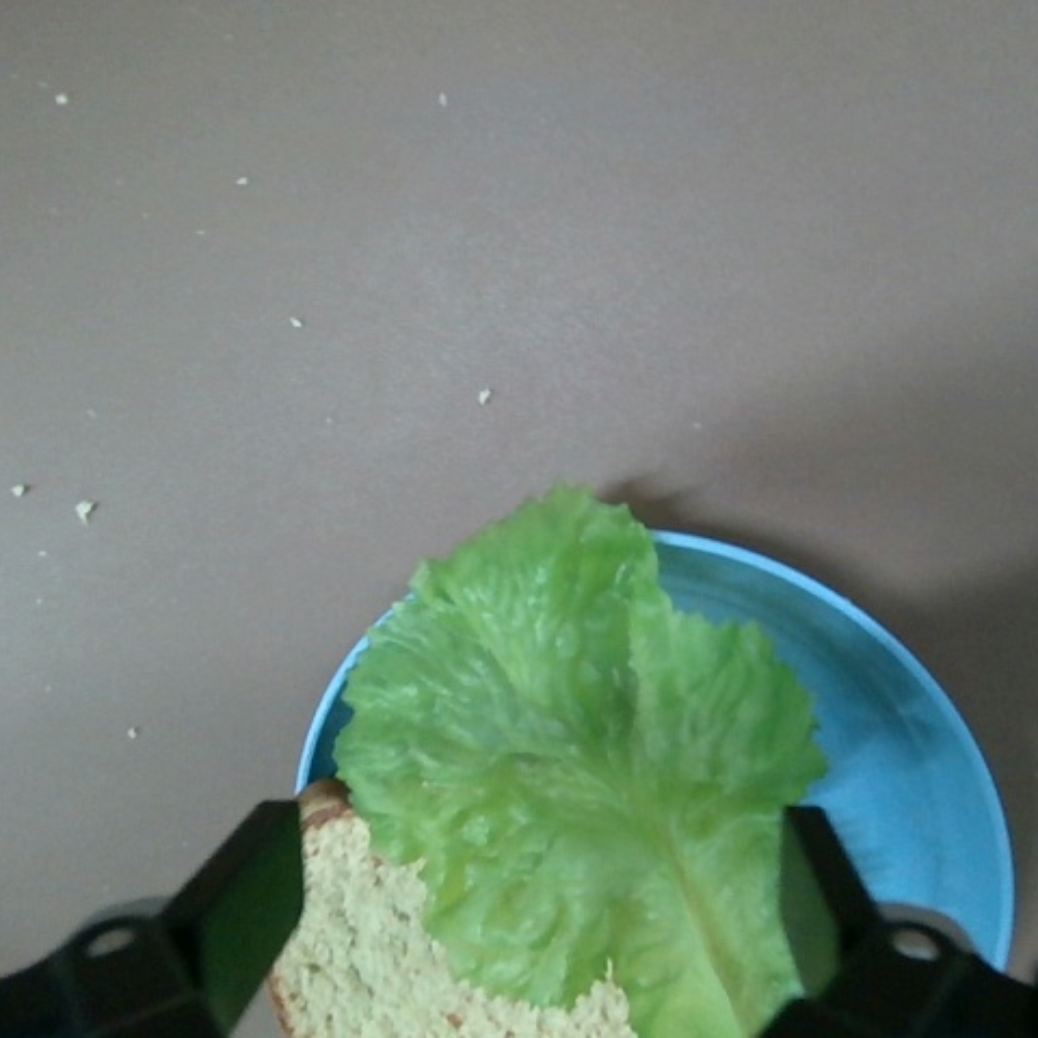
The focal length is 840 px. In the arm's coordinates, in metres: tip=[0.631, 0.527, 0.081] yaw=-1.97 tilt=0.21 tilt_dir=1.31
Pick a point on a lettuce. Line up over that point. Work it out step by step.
Lettuce: at (578, 757)
Spot straight below the gripper: (551, 827)
Gap right in the picture: about 0.005 m
Gap up in the picture: about 0.014 m
Picture right, in the arm's axes = (cos(yaw), sin(yaw)) = (cos(-1.97), sin(-1.97)) = (-0.389, -0.921)
Picture up, in the arm's axes = (-sin(yaw), cos(yaw)) = (0.921, -0.389)
Move = gap right * picture right + gap up * picture up = 0.005 * (-0.389, -0.921) + 0.014 * (0.921, -0.389) = (0.011, -0.010) m
New position = tip + move = (0.631, 0.527) + (0.011, -0.010) = (0.642, 0.517) m
Length of the move = sqrt(0.011^2 + (-0.010)^2) = 0.015 m
Already lined up (within 0.02 m)? 0.015 < 0.02, so yes
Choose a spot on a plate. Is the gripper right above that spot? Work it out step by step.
Plate: at (917, 757)
Spot straight below the gripper: (551, 827)
Gap right in the picture: about 0.080 m
Gap up in the picture: about -0.012 m, after correcting for the viewing angle (in raw pixels, the point is above the landing spot)
Picture right, in the arm's axes = (cos(yaw), sin(yaw)) = (cos(-1.97), sin(-1.97)) = (-0.389, -0.921)
Picture up, in the arm's axes = (-sin(yaw), cos(yaw)) = (0.921, -0.389)
Move = gap right * picture right + gap up * picture up = 0.080 * (-0.389, -0.921) + (-0.012) * (0.921, -0.389) = (-0.042, -0.069) m
New position = tip + move = (0.631, 0.527) + (-0.042, -0.069) = (0.589, 0.458) m
Length of the move = sqrt((-0.042)^2 + (-0.069)^2) = 0.081 m
Lined up (within 0.02 m)? 0.081 >= 0.02, so no
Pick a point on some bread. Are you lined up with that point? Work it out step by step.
Bread: at (396, 952)
Spot straight below the gripper: (551, 827)
Gap right in the picture: about -0.049 m
Gap up in the picture: about -0.054 m
Picture right, in the arm's axes = (cos(yaw), sin(yaw)) = (cos(-1.97), sin(-1.97)) = (-0.389, -0.921)
Picture up, in the arm's axes = (-sin(yaw), cos(yaw)) = (0.921, -0.389)
Move = gap right * picture right + gap up * picture up = -0.049 * (-0.389, -0.921) + (-0.054) * (0.921, -0.389) = (-0.031, 0.066) m
New position = tip + move = (0.631, 0.527) + (-0.031, 0.066) = (0.600, 0.593) m
Length of the move = sqrt((-0.031)^2 + 0.066^2) = 0.073 m
Lined up (within 0.02 m)? 0.073 >= 0.02, so no
